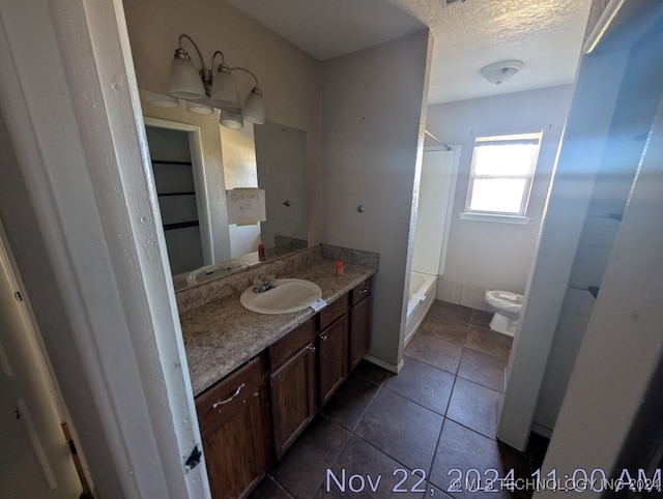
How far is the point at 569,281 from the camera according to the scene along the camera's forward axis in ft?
4.01

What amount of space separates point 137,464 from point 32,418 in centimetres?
93

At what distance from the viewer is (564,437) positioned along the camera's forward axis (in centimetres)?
51

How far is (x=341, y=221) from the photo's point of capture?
6.62ft

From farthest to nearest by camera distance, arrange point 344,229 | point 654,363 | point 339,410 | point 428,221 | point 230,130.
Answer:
point 428,221
point 344,229
point 339,410
point 230,130
point 654,363

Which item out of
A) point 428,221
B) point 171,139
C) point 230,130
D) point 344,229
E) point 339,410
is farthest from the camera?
point 428,221

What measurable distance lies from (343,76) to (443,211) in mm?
1914

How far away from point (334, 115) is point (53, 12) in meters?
1.79

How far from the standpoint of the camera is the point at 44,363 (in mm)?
991

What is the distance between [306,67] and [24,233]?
6.10 feet

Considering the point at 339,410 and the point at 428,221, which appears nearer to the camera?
the point at 339,410

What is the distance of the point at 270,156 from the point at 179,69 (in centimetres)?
69

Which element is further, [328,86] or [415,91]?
[328,86]

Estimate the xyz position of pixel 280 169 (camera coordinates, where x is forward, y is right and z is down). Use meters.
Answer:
(1.78, -0.37, -0.58)

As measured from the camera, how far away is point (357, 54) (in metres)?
1.69

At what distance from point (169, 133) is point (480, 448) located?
2.42 meters

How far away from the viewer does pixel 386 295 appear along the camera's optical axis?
6.35 feet

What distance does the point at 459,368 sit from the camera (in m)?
2.09

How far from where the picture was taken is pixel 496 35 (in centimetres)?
150

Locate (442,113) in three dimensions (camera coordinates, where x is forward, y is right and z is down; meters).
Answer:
(2.81, 1.26, -1.54)

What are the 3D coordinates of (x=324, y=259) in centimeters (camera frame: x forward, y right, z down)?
(213, -6, 8)

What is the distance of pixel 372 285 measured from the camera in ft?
6.48

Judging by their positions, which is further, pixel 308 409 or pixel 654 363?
pixel 308 409
